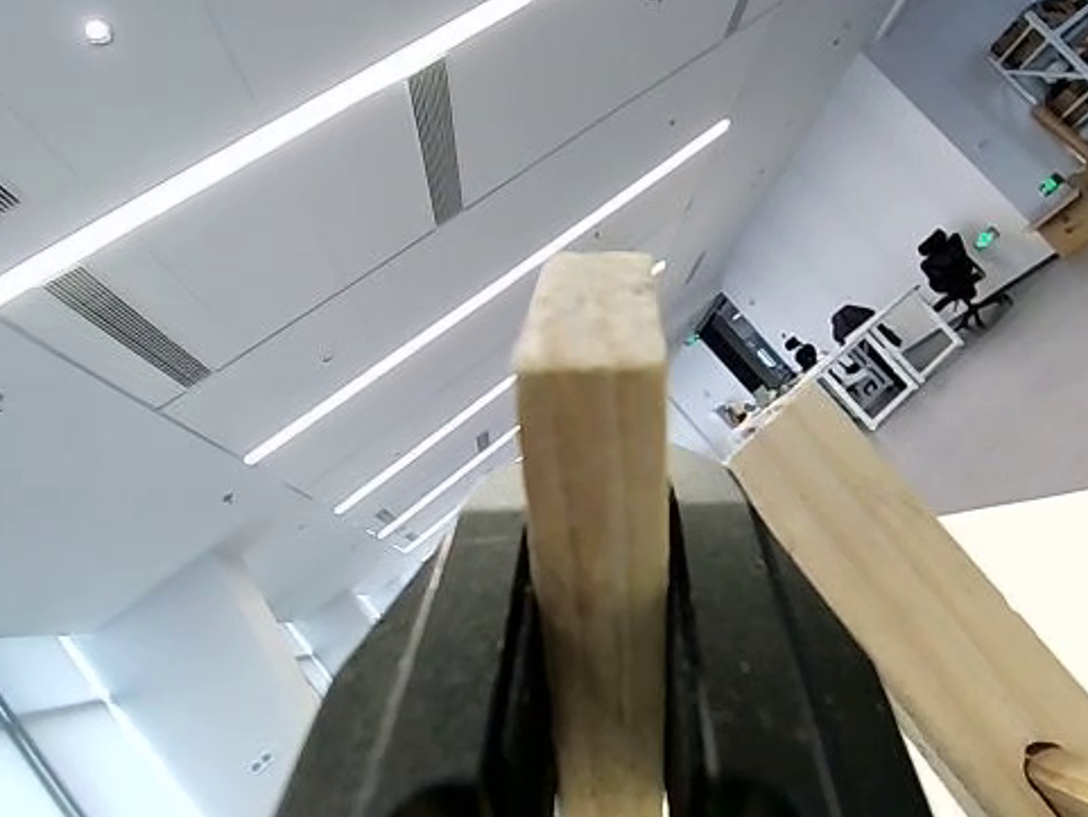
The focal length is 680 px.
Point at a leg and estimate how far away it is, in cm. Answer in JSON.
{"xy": [593, 532], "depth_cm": 6.6}
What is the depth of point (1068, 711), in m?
0.14
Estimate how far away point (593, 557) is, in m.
0.07
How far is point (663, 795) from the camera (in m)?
0.08
